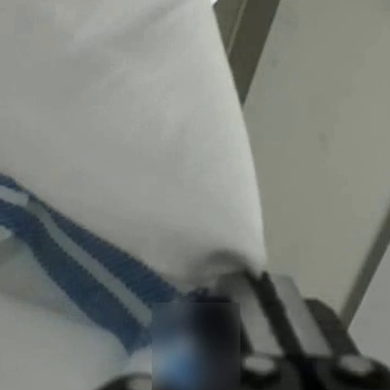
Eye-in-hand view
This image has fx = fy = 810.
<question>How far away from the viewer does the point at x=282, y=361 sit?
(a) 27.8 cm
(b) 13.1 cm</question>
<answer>b</answer>
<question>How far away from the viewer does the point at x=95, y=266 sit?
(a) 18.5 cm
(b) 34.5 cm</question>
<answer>a</answer>
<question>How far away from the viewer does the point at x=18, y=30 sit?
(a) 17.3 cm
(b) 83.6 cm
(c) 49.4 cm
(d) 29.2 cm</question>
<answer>a</answer>
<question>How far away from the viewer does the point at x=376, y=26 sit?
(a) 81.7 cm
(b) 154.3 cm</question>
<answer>b</answer>
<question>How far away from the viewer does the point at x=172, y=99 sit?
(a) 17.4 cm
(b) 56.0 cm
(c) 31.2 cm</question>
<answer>a</answer>
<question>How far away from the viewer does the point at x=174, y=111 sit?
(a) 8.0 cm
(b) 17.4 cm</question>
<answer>b</answer>
